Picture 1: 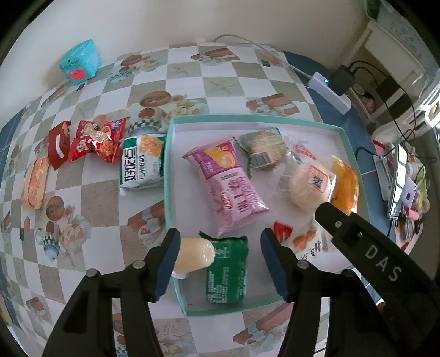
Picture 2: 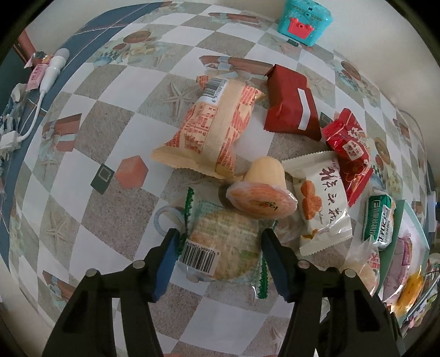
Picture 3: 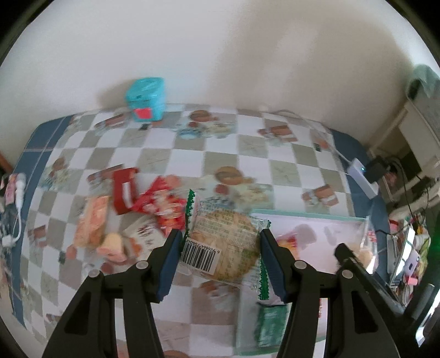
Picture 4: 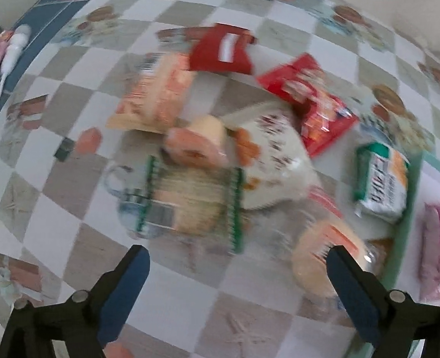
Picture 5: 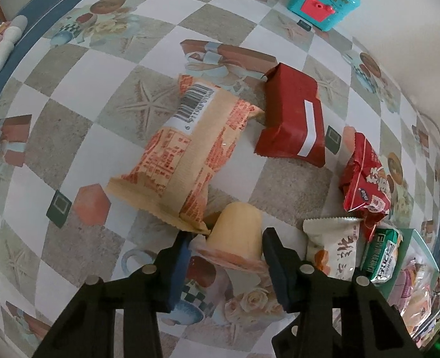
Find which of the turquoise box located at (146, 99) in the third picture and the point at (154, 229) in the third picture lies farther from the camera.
The turquoise box located at (146, 99) in the third picture
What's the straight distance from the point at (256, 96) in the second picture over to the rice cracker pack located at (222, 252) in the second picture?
13.0 centimetres
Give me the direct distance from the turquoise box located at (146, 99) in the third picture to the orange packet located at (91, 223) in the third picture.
25.7 centimetres
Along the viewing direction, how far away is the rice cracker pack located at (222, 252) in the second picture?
10.6 centimetres
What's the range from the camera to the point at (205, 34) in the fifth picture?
15.2 centimetres
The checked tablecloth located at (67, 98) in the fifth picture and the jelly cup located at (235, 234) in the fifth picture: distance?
17.4 centimetres
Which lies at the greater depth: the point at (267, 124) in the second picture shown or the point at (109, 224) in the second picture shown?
The point at (267, 124) in the second picture shown
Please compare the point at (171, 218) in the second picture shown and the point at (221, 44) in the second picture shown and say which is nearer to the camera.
The point at (171, 218) in the second picture shown
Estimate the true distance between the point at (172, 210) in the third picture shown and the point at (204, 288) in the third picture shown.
12.8 centimetres
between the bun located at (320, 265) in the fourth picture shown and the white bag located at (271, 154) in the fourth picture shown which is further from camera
The white bag
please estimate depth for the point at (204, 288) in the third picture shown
22.1 centimetres
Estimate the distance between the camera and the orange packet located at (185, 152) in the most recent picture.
9.5 centimetres
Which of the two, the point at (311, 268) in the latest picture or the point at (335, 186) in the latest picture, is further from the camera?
The point at (335, 186) in the latest picture
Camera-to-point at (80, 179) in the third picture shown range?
27.5 centimetres
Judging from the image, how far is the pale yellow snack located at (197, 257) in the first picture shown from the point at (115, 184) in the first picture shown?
14.6 centimetres
